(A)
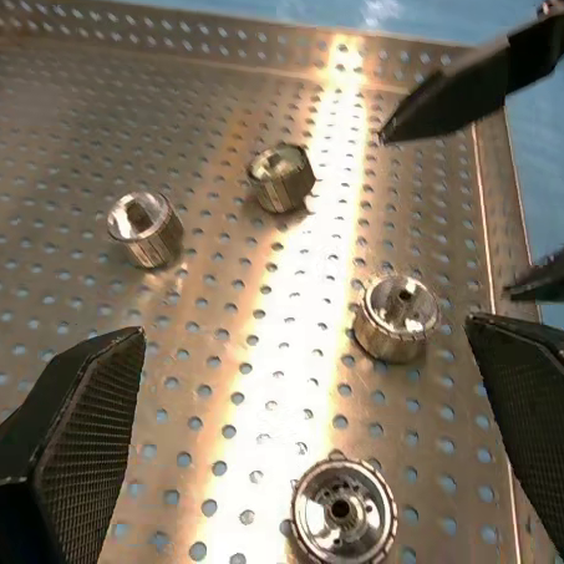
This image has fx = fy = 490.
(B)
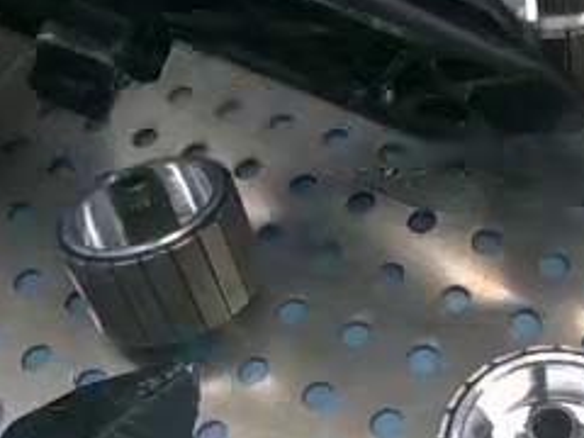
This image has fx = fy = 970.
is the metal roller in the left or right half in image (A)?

left

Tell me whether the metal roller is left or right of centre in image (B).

left

